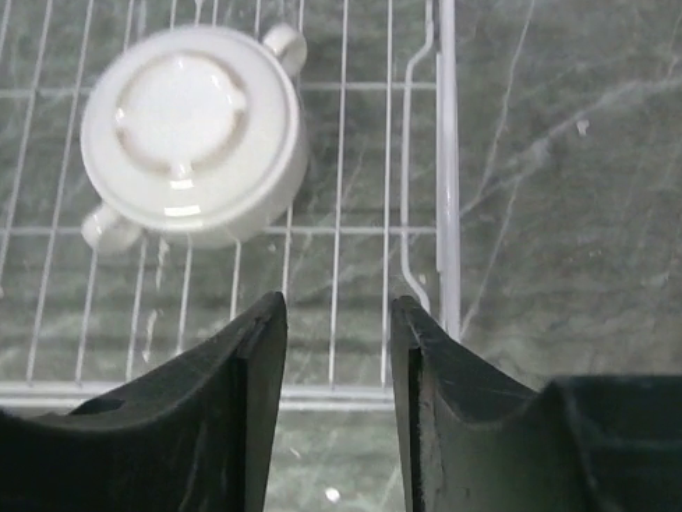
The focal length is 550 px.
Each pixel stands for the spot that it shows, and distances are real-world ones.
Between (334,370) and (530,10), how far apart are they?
0.880 feet

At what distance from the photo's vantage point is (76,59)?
37.8cm

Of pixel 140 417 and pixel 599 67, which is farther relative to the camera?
pixel 599 67

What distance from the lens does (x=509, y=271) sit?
323 mm

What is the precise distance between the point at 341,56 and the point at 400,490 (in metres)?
0.270

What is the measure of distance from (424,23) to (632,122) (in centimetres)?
14.9

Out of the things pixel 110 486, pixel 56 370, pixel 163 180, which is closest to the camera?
pixel 110 486

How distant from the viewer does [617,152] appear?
1.090 feet

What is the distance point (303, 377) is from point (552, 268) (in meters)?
0.160

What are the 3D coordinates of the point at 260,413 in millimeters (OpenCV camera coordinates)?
(-16, 32, 113)

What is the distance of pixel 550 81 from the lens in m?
0.346

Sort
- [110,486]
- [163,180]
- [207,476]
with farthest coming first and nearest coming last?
1. [163,180]
2. [207,476]
3. [110,486]

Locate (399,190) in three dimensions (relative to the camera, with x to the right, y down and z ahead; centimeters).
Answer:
(3.7, -4.1, 33.9)

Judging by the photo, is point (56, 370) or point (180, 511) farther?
point (56, 370)

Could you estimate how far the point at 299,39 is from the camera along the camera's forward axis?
0.919 feet

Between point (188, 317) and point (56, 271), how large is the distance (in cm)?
9.2

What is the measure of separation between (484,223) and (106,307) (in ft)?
0.775

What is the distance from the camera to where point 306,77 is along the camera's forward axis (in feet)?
1.182

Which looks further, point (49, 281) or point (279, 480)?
point (49, 281)

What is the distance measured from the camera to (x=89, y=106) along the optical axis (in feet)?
0.873

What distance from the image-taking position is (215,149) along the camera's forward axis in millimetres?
247

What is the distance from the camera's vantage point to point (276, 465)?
0.313 m

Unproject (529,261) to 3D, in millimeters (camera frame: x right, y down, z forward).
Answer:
(112, 3, 324)
